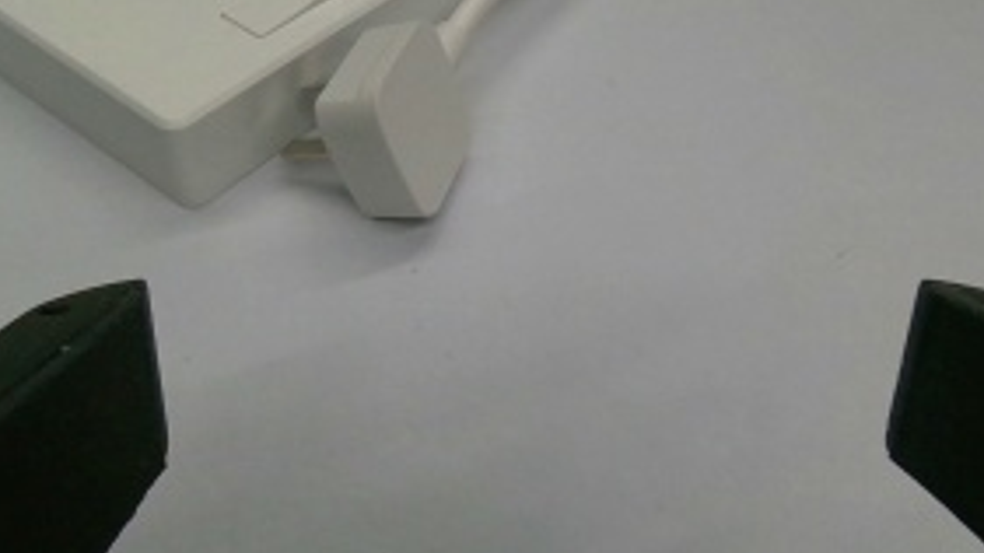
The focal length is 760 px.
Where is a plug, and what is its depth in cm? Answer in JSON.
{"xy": [390, 106], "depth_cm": 15.8}
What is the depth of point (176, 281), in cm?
16.5
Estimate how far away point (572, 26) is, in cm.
23.5
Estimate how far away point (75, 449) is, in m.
0.074
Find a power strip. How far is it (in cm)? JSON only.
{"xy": [169, 12], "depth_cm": 18.2}
